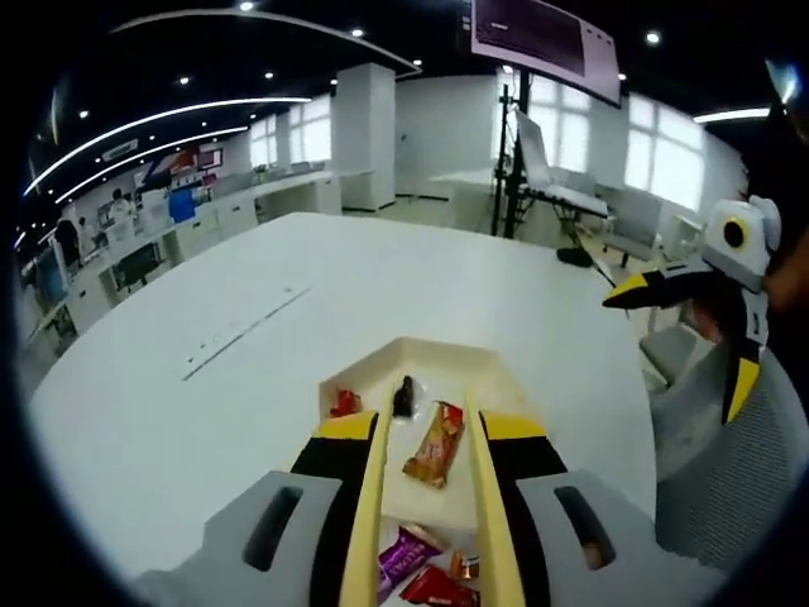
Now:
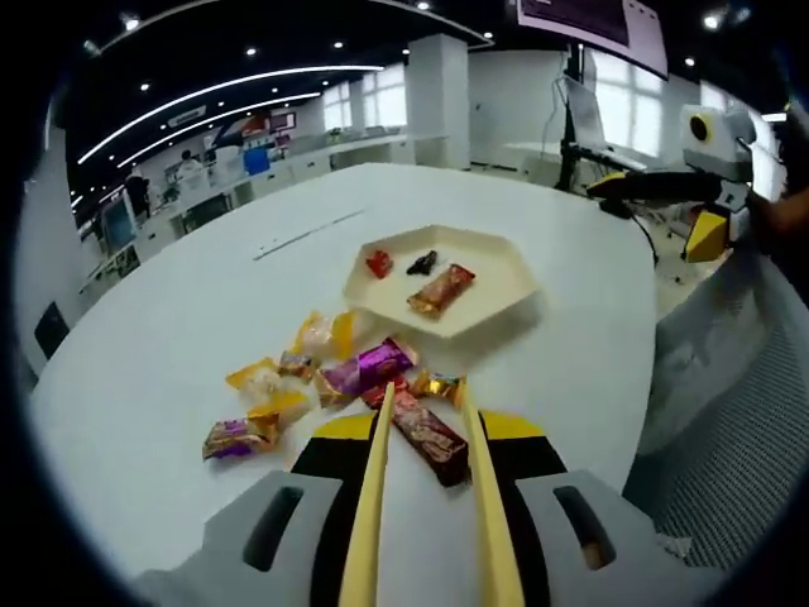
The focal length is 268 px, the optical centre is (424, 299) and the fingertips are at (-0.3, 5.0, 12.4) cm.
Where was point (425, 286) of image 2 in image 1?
[420, 447]
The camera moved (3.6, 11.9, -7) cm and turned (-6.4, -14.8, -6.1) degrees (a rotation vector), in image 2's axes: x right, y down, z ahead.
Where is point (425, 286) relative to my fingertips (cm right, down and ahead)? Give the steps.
Match in image 1: (420, 447)
Lens distortion: too large to triangulate
Estimated depth: about 28.3 cm
Right of the camera = (x - centre x) * depth / focal length = (425 - 424) * 28.3 / 268 = 0.1 cm
Down from the camera = (y - centre y) * depth / focal length = (286 - 299) * 28.3 / 268 = -1.4 cm
Offset = (right, down, depth) - fingertips = (0.1, -1.4, 28.3) - (-0.3, 5.0, 12.4) = (0.4, -6.4, 15.9) cm
Would closing now pinch that exact spot? no
